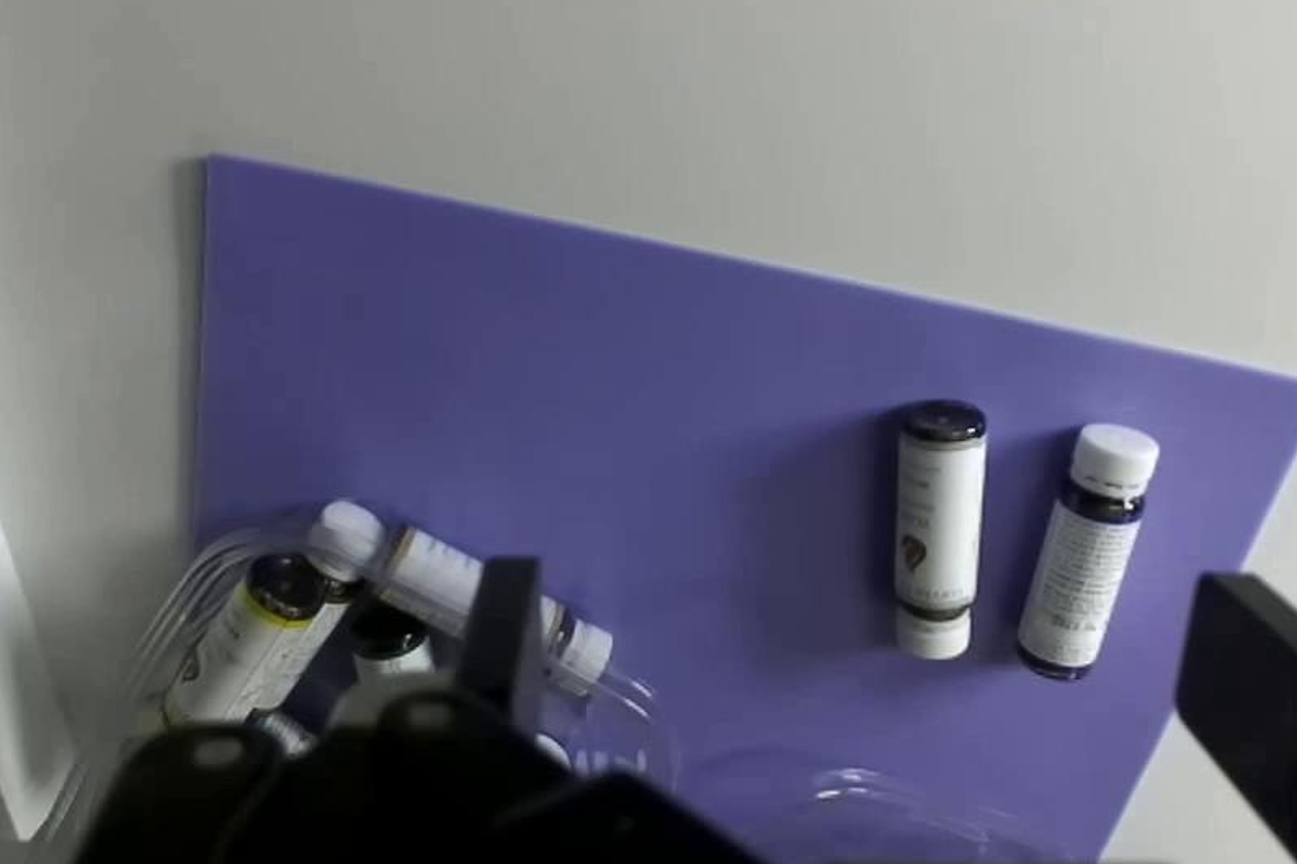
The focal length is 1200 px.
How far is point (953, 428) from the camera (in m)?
0.34
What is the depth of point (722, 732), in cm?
40.9
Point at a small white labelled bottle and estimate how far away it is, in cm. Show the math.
Location: (1091, 531)
Endpoints: (1049, 677), (1123, 426)
Size in the image = √((1123 − 1049)² + (677 − 426)²) = 262 px
Actual size ≈ 8.0 cm
Depth = focal length × actual size / size in the image = 1200 × 8.0 / 262 = 36.6 cm
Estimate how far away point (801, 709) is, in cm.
40.3
